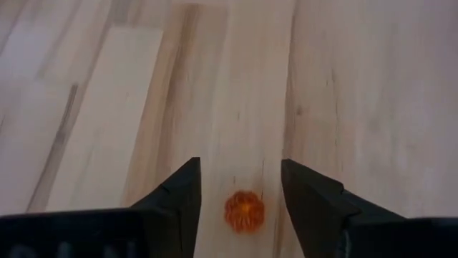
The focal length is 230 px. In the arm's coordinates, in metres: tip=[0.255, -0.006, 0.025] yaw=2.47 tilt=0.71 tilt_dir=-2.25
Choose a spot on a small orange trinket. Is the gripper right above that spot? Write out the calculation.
Small orange trinket: pixel (245, 210)
Going straight down, the gripper lands at: (247, 182)
Error right in the picture ≈ -0.003 m
Error up in the picture ≈ -0.016 m
Picture right, in the arm's axes = (cos(yaw), sin(yaw)) = (cos(2.47), sin(2.47)) = (-0.783, 0.622)
Picture up, in the arm's axes = (-sin(yaw), cos(yaw)) = (-0.622, -0.783)
Move = error right × picture right + error up × picture up = -0.003 × (-0.783, 0.622) + (-0.016) × (-0.622, -0.783) = (0.012, 0.011) m
Target = tip + move = (0.255, -0.006) + (0.012, 0.011) = (0.267, 0.005) m
Length of the move = √(0.012² + 0.011²) = 0.016 m
Lined up (within 0.02 m)? 0.016 < 0.02, so yes
